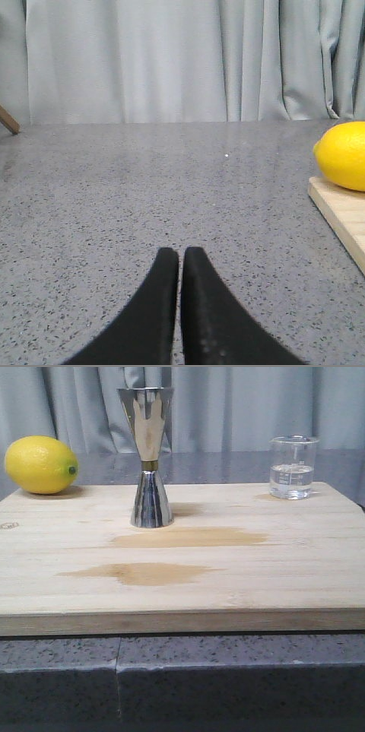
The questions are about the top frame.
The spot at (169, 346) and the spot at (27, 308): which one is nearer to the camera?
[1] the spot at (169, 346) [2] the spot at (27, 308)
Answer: [1]
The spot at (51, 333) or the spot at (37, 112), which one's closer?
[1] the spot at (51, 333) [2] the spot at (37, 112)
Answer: [1]
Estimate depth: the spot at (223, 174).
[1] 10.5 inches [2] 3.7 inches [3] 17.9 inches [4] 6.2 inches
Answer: [3]
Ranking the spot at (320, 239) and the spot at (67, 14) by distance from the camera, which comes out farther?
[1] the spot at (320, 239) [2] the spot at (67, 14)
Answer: [2]
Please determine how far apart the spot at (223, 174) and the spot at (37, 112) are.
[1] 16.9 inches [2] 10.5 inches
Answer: [1]
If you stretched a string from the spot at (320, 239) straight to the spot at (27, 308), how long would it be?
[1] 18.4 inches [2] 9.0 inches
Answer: [2]
